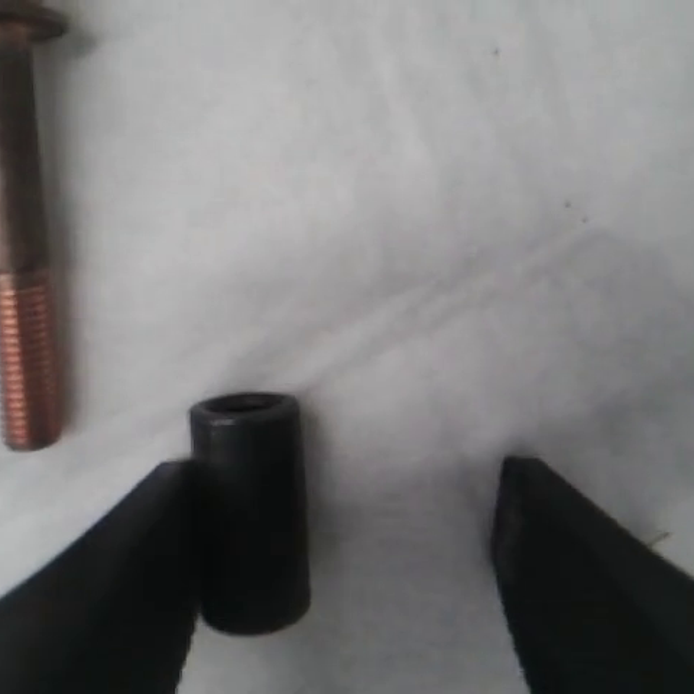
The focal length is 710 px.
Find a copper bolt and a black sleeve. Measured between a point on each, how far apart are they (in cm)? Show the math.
Copper bolt: pixel (15, 230), depth: about 11.3 cm
Black sleeve: pixel (250, 537), depth: about 11.0 cm
Difference in the image plane: about 6.1 cm
Depth difference = 11.3 - 11.0 = 0.3 cm
Straight-line distance = sqrt(difference in the image plane^2 + depth difference^2) = sqrt(6.1^2 + 0.3^2) = 6.1 cm
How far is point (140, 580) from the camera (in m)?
0.087
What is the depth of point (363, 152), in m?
0.119
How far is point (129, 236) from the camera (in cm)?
12.1
